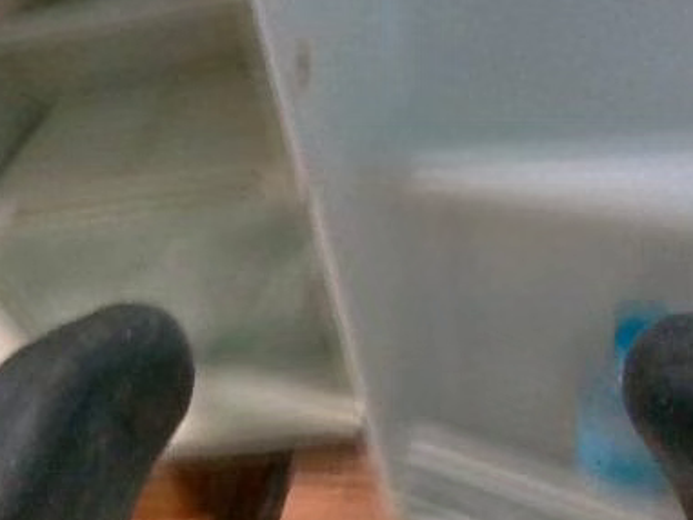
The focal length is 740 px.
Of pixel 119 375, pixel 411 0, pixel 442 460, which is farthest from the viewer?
pixel 442 460

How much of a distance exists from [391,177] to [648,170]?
117 millimetres

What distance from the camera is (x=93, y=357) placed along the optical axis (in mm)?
78

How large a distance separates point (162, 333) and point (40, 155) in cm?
77.7

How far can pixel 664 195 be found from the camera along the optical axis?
12.20 inches

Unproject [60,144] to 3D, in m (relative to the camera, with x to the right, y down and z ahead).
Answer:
(-0.308, -0.124, 0.808)

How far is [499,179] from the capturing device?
0.344m

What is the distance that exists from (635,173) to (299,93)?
0.498 ft

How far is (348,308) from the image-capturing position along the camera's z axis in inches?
15.69

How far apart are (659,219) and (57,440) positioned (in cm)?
29.6

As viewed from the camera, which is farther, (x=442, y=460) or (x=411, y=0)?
(x=442, y=460)

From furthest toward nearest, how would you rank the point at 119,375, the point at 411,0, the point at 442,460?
the point at 442,460 → the point at 411,0 → the point at 119,375

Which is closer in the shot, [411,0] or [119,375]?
[119,375]

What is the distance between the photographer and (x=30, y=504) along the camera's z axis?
0.062 meters

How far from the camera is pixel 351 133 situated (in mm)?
349

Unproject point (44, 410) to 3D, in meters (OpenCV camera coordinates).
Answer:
(-0.028, 0.014, 0.068)

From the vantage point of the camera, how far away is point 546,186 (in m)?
0.335

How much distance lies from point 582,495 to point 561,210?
0.664 feet

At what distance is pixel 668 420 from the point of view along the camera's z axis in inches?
3.51

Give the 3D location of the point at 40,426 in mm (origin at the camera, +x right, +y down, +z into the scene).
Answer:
(-27, 15, 66)

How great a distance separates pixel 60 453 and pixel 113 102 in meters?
0.833

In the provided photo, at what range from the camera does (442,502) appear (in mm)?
490
